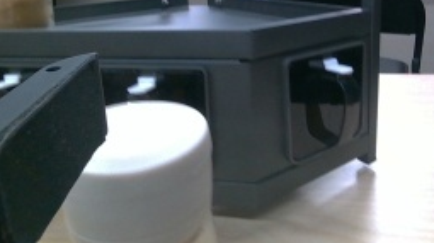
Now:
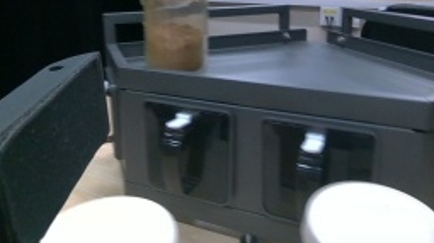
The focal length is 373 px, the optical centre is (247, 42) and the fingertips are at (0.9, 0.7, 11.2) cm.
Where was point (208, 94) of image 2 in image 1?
[38, 50]
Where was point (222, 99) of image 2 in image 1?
[53, 53]
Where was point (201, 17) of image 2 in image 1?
out of view
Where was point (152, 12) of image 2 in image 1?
out of view
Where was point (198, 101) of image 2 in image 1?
[27, 58]
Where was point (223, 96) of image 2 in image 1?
[54, 49]
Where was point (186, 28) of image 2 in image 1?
out of view
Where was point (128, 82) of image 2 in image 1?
out of view
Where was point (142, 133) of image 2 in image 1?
out of view
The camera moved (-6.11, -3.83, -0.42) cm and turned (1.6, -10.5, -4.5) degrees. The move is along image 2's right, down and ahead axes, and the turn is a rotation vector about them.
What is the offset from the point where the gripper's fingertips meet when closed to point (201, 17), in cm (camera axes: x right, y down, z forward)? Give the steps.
Match in image 1: out of view, so can't triangulate
Depth by eye ≈ 27.6 cm
Right of the camera = (x - centre x) × depth / focal length = (201 - 247) × 27.6 / 373 = -3.4 cm
Down from the camera = (y - centre y) × depth / focal length = (17 - 42) × 27.6 / 373 = -1.8 cm
From the fingertips = (right, down, depth) - fingertips = (-3.4, -1.8, 27.6) - (0.9, 0.7, 11.2) = (-4.3, -2.5, 16.4) cm
Is that point where the fingertips would close? no
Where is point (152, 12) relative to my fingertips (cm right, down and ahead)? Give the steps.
Match in image 1: out of view, so can't triangulate
Depth by eye ≈ 26.4 cm
Right of the camera = (x - centre x) × depth / focal length = (152 - 247) × 26.4 / 373 = -6.7 cm
Down from the camera = (y - centre y) × depth / focal length = (12 - 42) × 26.4 / 373 = -2.1 cm
From the fingertips = (right, down, depth) - fingertips = (-6.7, -2.1, 26.4) - (0.9, 0.7, 11.2) = (-7.6, -2.8, 15.2) cm
Is that point where the fingertips would close? no
